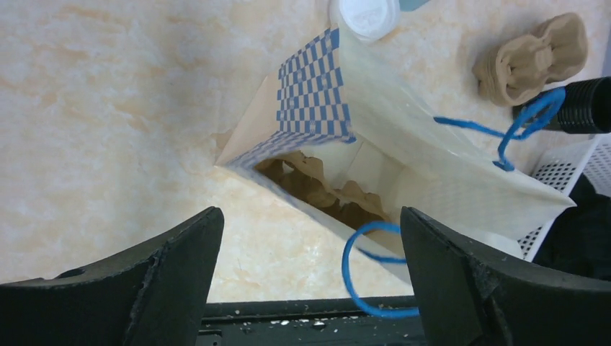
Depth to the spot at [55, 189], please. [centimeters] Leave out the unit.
38.5

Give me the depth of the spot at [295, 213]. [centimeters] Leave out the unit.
48.8

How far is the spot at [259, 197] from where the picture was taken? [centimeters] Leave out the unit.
46.9

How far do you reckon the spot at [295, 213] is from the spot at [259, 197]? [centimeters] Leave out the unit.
6.2

